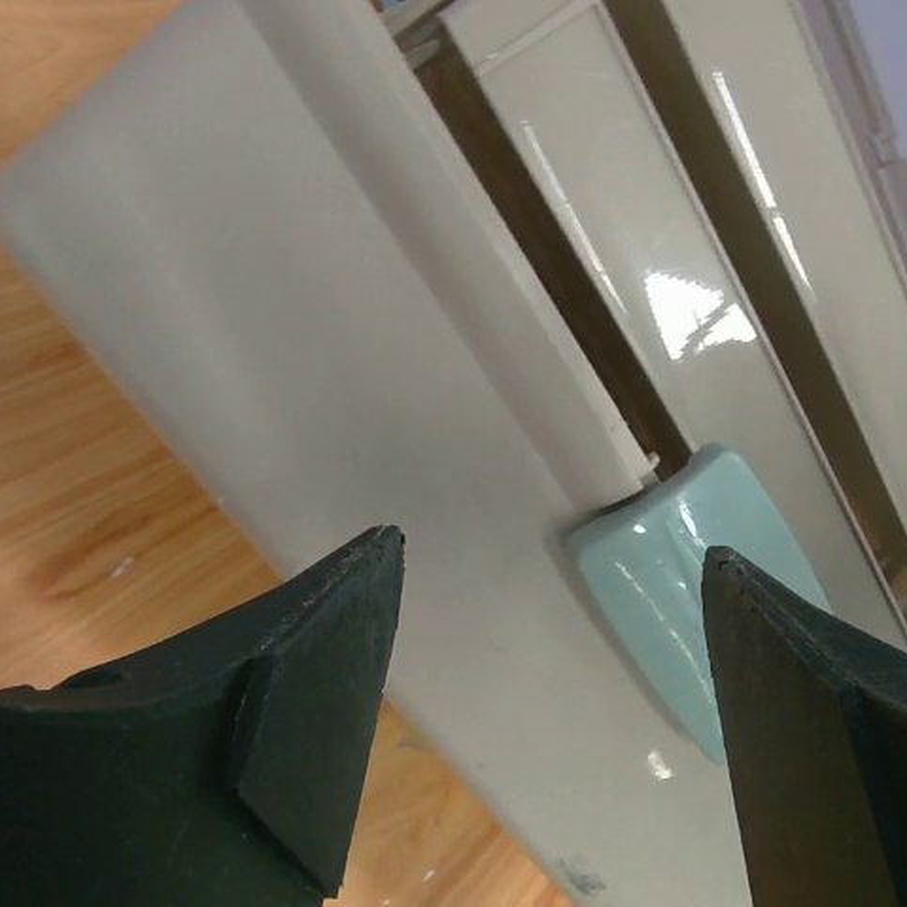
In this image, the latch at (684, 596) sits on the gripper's right.
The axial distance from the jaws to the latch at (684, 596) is 2 centimetres.
